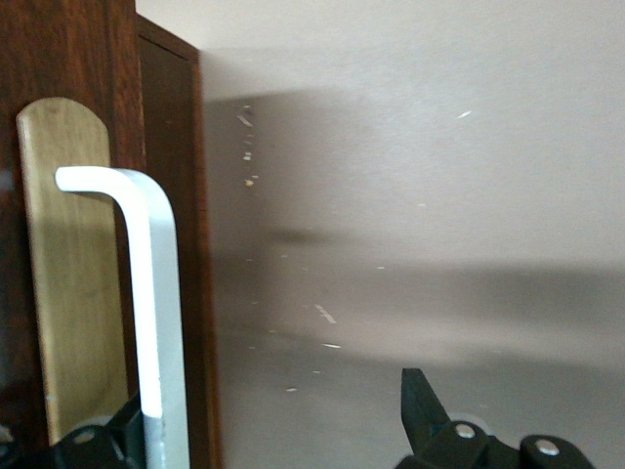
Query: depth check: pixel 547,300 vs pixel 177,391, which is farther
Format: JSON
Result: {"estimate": "pixel 547,300"}
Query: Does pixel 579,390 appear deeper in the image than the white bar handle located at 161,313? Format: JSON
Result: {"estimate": true}
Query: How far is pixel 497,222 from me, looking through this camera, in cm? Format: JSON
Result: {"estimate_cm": 21.2}
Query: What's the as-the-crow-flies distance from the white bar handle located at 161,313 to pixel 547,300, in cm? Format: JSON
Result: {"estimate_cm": 20.0}
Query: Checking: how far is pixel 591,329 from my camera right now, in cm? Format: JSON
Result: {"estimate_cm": 20.4}
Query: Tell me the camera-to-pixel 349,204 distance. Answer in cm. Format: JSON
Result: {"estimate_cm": 23.8}
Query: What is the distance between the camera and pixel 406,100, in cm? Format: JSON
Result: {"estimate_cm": 21.9}
